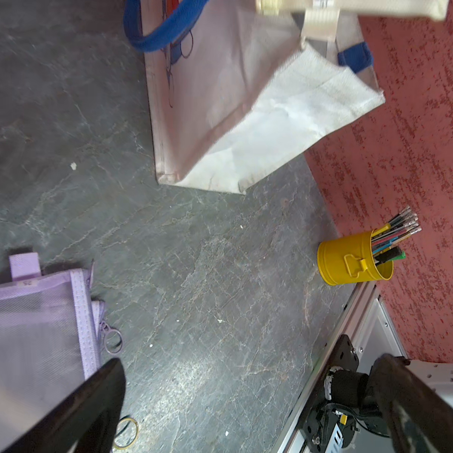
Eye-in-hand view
Q1. After a horizontal flip of this photo, the gripper would be on which side of the blue handle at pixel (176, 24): left or right?
A1. left

Q2. Would packing the blue handle away shrink the tally of items left of the gripper in the camera's view?
A2. yes

